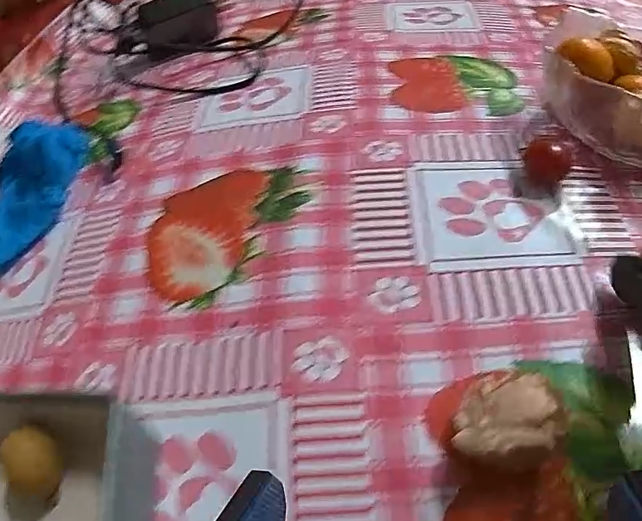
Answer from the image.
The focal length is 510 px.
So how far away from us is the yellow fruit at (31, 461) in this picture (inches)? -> 6 inches.
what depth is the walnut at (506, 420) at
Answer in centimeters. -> 13 centimeters.
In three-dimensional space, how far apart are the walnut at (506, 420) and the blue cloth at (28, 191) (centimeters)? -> 29 centimeters.
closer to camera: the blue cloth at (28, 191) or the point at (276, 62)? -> The blue cloth at (28, 191).
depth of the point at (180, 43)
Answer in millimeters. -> 379 millimeters.
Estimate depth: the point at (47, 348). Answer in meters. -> 0.21 meters.
